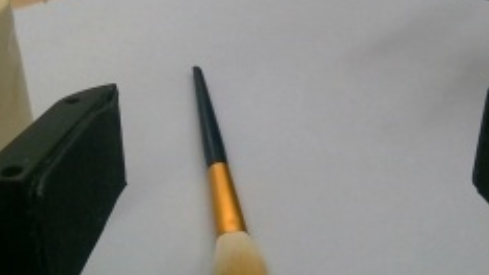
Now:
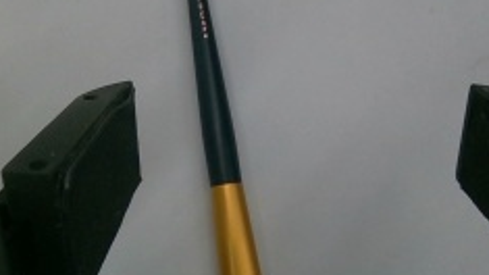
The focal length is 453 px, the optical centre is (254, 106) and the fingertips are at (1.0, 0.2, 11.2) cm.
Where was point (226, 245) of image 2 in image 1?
[215, 197]
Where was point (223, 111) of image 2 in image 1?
[212, 123]
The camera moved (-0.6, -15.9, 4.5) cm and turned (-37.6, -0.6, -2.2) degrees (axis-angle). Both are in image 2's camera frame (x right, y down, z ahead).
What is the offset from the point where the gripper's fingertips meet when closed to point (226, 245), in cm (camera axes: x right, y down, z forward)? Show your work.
Same point in image 1: (215, 197)
Lens distortion: small
With the camera's turn undone = (215, 197) rotated by (37.6, 0.6, 2.2) degrees = (219, -119)
Disparity in y = -119 − 245 = -364 px
Pixels from centre = -119 − 106 = -225 px
Depth = (focal length × move down − pixels from centre × move ahead) / disparity = (453 × (-15.9) − (-225) × 4.5) / (-364) = (-7202.7 − (-1012.5)) / (-364) = -6190.2 / (-364) = 17.0 cm
Right of the camera = (x − centre x) × depth / focal length = (226 − 254) × 17.0 / 453 = -1.1 cm
Down from the camera = (y − centre y) × depth / focal length = (245 − 106) × 17.0 / 453 = 5.2 cm
Offset = (right, down, depth) − fingertips = (-1.1, 5.2, 17.0) − (1.0, 0.2, 11.2) = (-2.1, 5.0, 5.8) cm
If I closed now, would that point be between the fingertips? no
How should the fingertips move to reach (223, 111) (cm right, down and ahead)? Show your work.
Same point in image 1: (212, 123)
Lens distortion: small
With the camera's turn undone = (212, 123) rotated by (37.6, 0.6, 2.2) degrees = (214, -218)
Disparity in y = -218 − 111 = -329 px
Pixels from centre = -218 − 106 = -324 px
Depth = (focal length × move down − pixels from centre × move ahead) / disparity = (453 × (-15.9) − (-324) × 4.5) / (-329) = (-7202.7 − (-1458)) / (-329) = -5744.7 / (-329) = 17.5 cm
Right of the camera = (x − centre x) × depth / focal length = (223 − 254) × 17.5 / 453 = -1.2 cm
Down from the camera = (y − centre y) × depth / focal length = (111 − 106) × 17.5 / 453 = 0.2 cm
Offset = (right, down, depth) − fingertips = (-1.2, 0.2, 17.5) − (1.0, 0.2, 11.2) = (-2.2, 0.0, 6.3) cm
If I closed now, would that point be between the fingertips? no
